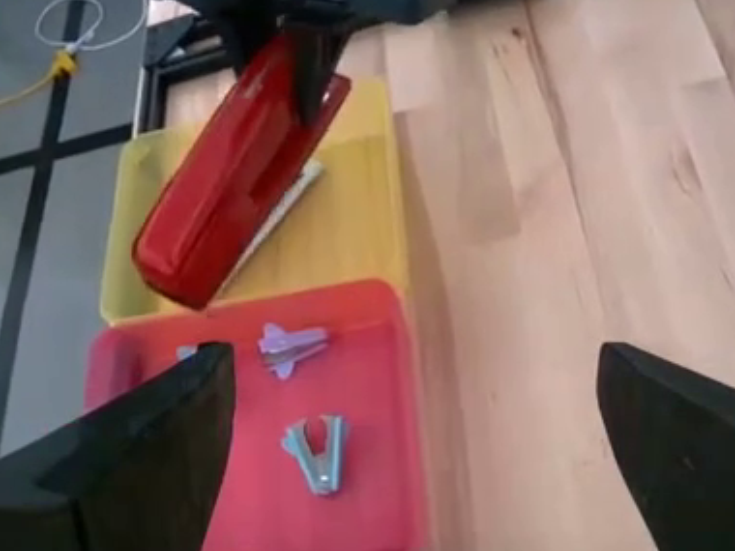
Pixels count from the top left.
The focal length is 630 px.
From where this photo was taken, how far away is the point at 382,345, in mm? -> approximately 496 millimetres
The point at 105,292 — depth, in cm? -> approximately 51.1 centimetres
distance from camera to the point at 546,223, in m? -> approximately 0.497 metres
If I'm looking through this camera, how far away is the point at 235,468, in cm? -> approximately 48.9 centimetres
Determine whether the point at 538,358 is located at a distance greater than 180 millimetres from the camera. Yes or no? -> yes
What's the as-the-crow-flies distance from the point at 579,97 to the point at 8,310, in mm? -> approximately 1763 millimetres
